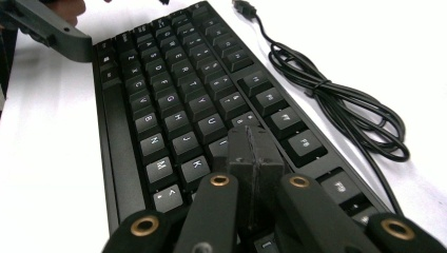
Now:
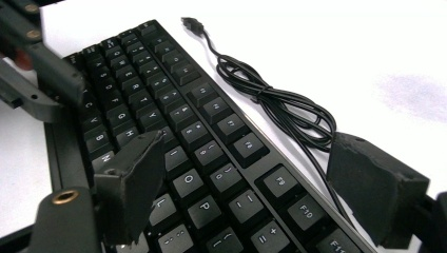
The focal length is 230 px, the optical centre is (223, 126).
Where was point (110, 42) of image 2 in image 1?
[160, 22]
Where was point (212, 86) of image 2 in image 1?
[265, 75]
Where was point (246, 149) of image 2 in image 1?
[301, 147]
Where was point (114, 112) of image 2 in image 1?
[163, 93]
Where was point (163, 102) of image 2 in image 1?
[214, 88]
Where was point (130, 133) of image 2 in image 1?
[178, 117]
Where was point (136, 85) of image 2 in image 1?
[186, 68]
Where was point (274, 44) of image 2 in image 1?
[333, 34]
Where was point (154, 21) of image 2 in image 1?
[205, 2]
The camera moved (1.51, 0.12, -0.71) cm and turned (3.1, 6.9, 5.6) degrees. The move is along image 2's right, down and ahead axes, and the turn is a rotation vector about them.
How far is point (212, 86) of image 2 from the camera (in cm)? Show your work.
Same point in image 1: (265, 75)
Lens distortion: small
With the camera's turn undone = (265, 75) rotated by (-3.1, -6.9, -5.6) degrees = (232, 86)
Disparity in x = 232 - 212 = 20 px
Pixels from centre = 232 - 223 = 9 px
Depth = (focal length * move right - pixels from centre * move ahead) / disparity = (230 * 1.51 - 9 * (-0.71)) / 20 = (347.3 - (-6.39)) / 20 = 353.69 / 20 = 17.7 cm
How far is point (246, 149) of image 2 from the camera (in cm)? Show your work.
Same point in image 1: (301, 147)
Lens distortion: small
With the camera's turn undone = (301, 147) rotated by (-3.1, -6.9, -5.6) degrees = (274, 153)
Disparity in x = 274 - 246 = 28 px
Pixels from centre = 274 - 223 = 51 px
Depth = (focal length * move right - pixels from centre * move ahead) / disparity = (230 * 1.51 - 51 * (-0.71)) / 28 = (347.3 - (-36.21)) / 28 = 383.51 / 28 = 13.7 cm
